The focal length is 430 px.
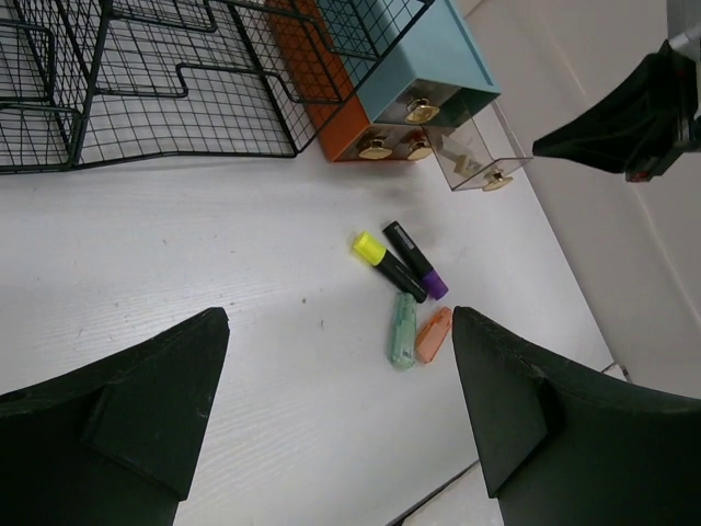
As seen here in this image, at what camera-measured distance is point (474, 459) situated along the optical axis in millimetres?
453

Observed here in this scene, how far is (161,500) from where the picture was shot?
0.10 meters

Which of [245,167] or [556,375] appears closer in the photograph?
[556,375]

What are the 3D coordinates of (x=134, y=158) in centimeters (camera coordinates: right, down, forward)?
(-18.1, -9.1, 35.1)

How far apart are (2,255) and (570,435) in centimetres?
33.9

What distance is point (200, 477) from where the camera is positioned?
11.64 inches

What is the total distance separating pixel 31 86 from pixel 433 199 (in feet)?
1.47

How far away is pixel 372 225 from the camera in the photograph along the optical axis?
0.50m

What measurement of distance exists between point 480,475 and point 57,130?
498mm

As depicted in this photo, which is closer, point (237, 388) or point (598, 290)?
point (237, 388)

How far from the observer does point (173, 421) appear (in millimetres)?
105

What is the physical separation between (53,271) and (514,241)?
606mm

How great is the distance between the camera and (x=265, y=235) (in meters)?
0.41

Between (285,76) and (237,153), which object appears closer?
(237,153)

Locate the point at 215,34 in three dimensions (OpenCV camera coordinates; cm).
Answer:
(-15.2, -25.7, 46.6)

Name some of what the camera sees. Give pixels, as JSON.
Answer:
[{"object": "clear drawer", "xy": [475, 153]}]

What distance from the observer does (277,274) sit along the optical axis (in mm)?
397

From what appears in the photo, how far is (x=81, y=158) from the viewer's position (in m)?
0.33
